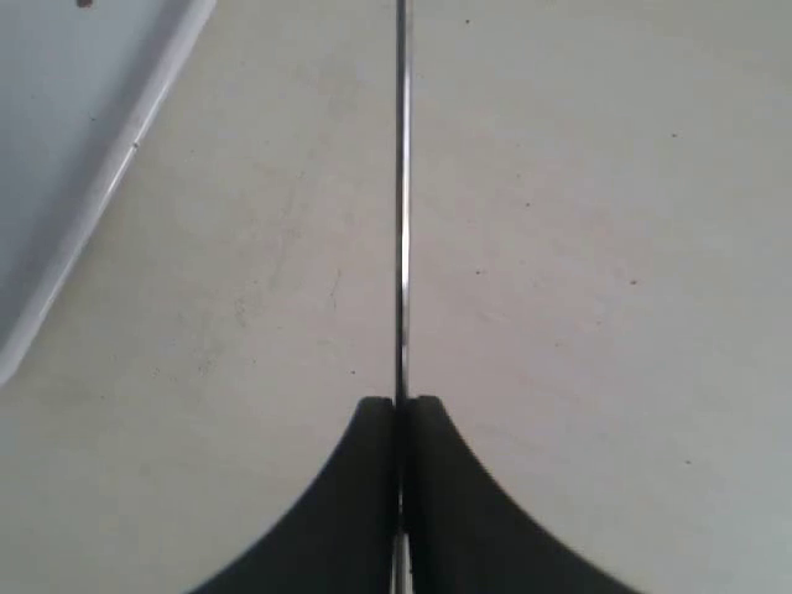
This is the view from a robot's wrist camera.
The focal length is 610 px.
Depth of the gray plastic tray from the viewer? Approximately 8 inches
